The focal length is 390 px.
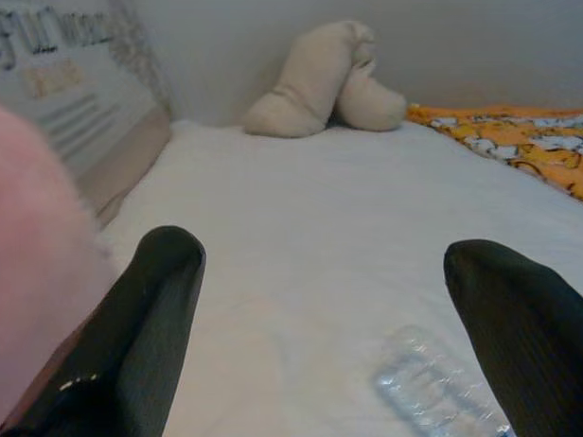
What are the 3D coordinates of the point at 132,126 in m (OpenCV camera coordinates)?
(-0.368, -0.213, 0.885)

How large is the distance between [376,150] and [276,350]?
69.0 centimetres

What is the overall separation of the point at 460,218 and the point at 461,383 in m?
0.35

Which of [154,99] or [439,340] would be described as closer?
[439,340]

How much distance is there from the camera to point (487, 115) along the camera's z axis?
4.124ft

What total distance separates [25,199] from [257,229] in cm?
34.1

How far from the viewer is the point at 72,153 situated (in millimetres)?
622

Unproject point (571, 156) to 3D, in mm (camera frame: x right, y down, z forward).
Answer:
(640, -142, 871)

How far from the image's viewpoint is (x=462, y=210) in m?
0.65

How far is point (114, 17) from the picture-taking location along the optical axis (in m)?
0.92

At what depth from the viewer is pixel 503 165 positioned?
33.63 inches

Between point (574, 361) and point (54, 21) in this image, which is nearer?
point (574, 361)

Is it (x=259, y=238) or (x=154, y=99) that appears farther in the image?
(x=154, y=99)

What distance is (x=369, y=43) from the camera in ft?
3.55

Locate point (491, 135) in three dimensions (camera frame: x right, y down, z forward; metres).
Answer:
(0.550, -0.228, 1.049)

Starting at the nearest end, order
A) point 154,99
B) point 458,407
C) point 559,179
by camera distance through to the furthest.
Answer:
point 458,407
point 559,179
point 154,99

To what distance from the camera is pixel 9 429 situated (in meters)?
0.05

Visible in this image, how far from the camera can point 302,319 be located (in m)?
0.40

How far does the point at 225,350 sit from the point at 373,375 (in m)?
0.14

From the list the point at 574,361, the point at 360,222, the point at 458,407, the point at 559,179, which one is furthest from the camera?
the point at 559,179

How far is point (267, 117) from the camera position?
105.3cm

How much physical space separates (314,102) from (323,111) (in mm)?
38

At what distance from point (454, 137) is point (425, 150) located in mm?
168
